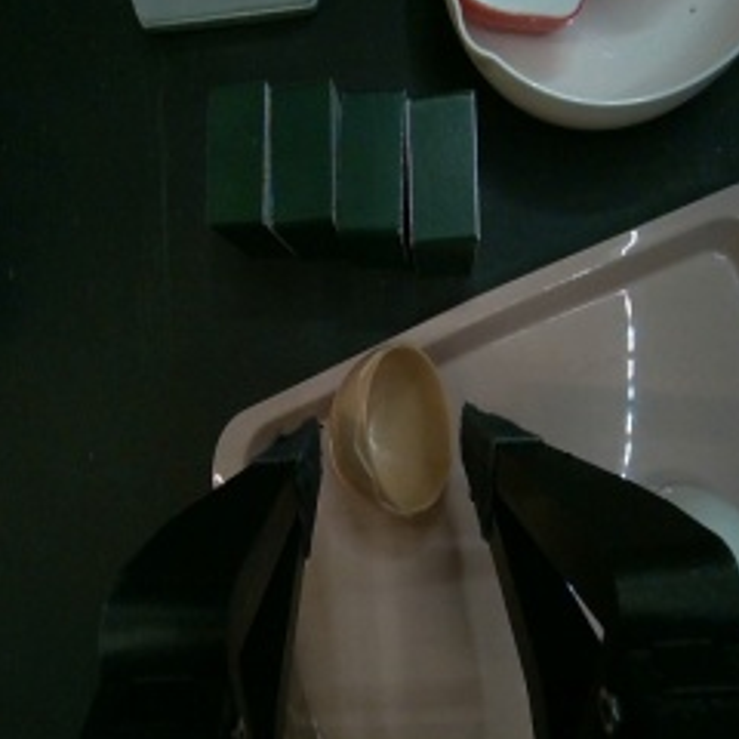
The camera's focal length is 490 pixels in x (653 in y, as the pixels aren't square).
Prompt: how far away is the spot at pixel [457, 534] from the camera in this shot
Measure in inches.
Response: 7.3 inches.

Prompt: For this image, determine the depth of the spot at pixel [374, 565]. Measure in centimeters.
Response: 18.9 centimeters.

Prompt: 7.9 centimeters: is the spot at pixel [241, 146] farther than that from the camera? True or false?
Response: True.

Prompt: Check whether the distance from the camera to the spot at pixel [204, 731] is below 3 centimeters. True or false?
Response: False.

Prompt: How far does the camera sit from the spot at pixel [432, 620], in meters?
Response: 0.183 meters.

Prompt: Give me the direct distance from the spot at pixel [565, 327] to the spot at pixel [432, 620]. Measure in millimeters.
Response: 98 millimeters.

